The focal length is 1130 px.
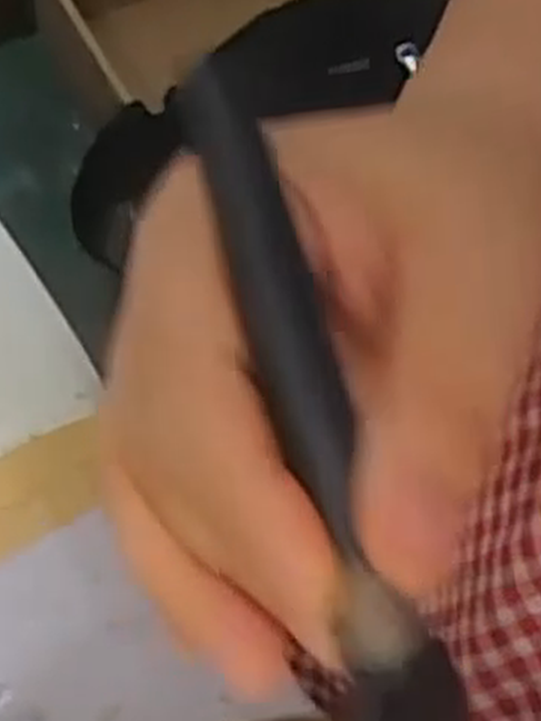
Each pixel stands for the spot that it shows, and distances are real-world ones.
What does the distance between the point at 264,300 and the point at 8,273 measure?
25.0cm

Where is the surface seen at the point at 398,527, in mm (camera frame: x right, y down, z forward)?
(20, 26, 173)

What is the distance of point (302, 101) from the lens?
703mm

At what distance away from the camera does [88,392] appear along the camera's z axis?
1.352 feet

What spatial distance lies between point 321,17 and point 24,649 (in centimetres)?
49.4

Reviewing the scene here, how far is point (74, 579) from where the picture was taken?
369 mm

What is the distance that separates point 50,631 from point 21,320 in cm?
11.7

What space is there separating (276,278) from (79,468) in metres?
0.22

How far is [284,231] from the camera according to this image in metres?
0.19

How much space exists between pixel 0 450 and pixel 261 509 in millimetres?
235

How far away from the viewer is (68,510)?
38.4cm

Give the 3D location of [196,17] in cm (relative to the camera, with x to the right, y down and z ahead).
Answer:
(-5.3, -24.3, 82.0)

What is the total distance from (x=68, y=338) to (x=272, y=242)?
236 millimetres

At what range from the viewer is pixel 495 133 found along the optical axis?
0.23 m

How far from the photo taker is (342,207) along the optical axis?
199 millimetres

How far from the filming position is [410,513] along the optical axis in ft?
0.57

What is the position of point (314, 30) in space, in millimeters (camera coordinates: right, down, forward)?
(26, -203, 720)

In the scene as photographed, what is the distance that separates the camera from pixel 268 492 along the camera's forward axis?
178 millimetres
